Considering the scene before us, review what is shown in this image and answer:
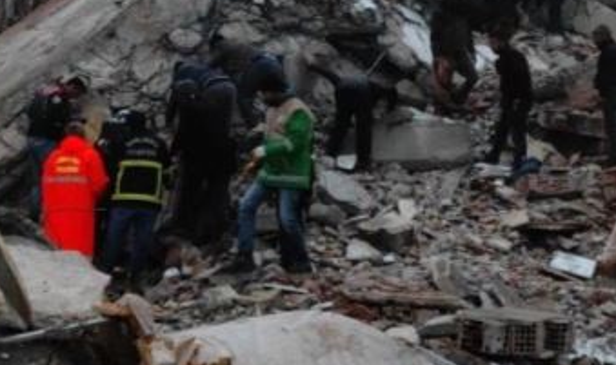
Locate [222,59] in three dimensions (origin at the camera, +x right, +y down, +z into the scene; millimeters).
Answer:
(-901, -1303, 11000)

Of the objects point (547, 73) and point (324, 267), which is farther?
point (547, 73)

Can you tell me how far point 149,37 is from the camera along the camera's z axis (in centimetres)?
1105

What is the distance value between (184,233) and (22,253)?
13.1 feet

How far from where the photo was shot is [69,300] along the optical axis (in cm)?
435

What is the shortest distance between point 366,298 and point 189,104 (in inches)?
83.7

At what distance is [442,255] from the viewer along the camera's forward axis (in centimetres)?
835

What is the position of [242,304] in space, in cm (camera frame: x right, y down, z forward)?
(-45, 83, 724)

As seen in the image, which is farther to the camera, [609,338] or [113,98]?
[113,98]

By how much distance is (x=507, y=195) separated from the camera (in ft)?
31.4

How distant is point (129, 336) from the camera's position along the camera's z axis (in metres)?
4.01

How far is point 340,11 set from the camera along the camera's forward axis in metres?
11.9

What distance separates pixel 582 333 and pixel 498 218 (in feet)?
7.09

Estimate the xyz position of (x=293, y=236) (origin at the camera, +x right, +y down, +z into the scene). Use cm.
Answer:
(-11, 40, 780)

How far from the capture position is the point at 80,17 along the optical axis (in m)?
11.5

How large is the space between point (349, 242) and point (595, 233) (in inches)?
80.8

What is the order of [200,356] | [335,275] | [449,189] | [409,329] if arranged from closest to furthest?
[200,356], [409,329], [335,275], [449,189]

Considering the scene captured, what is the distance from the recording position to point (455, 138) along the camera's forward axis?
10.5 metres

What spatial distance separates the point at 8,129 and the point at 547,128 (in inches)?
216

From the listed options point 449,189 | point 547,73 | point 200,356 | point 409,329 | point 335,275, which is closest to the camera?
point 200,356

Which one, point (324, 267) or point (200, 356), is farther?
point (324, 267)

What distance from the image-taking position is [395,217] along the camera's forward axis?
891 cm

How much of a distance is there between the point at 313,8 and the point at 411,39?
1.21 m
